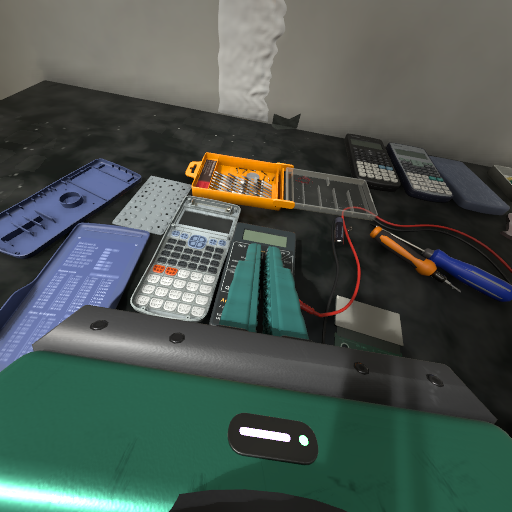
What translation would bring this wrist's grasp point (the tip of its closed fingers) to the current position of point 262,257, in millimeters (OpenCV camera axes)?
(0, 0, 4)

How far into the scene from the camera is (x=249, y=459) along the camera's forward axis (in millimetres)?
43

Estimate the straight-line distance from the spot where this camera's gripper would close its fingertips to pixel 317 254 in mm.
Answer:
89

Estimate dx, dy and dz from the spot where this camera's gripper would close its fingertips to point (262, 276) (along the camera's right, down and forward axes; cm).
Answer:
(0.0, 1.7, -0.9)

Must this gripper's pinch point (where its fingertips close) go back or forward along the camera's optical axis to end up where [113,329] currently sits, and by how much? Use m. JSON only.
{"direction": "back", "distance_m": 0.140}

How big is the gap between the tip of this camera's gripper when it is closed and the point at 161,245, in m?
0.114

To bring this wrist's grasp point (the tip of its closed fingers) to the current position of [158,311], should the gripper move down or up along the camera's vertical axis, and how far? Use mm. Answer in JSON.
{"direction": "down", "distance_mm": 49}

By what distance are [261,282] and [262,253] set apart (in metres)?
0.031

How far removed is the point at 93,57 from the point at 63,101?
0.098m

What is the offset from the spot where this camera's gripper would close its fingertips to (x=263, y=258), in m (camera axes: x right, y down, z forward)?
(0.001, 0.001, 0.003)

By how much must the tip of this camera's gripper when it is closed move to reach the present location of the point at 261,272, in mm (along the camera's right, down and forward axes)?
(-1, 14, -6)

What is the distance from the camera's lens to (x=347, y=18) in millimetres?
329

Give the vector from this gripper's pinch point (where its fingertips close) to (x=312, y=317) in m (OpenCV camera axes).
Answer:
(0.049, 0.059, 0.010)

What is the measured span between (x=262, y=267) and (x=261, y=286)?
0.017 m

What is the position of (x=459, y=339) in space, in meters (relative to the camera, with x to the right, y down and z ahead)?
(0.204, 0.084, 0.224)

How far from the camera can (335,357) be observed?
0.073m

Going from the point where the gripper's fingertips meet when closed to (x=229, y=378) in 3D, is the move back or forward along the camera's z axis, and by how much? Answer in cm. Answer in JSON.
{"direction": "back", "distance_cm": 14.8}

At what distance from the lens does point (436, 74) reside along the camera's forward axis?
364 millimetres

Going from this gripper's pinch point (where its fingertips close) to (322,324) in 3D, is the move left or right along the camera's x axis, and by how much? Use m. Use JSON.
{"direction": "right", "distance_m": 0.058}

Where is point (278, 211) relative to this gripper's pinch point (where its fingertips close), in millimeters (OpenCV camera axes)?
(24, -61, 95)
